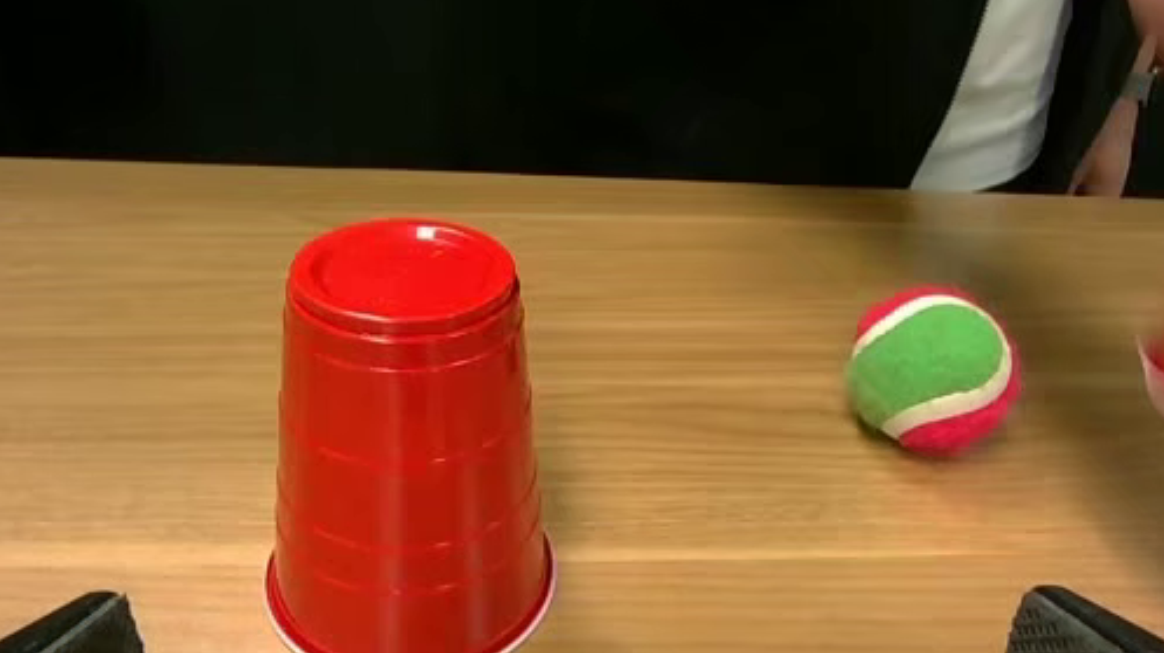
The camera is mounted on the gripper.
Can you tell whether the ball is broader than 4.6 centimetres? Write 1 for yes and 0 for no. 1
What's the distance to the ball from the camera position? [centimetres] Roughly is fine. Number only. 35
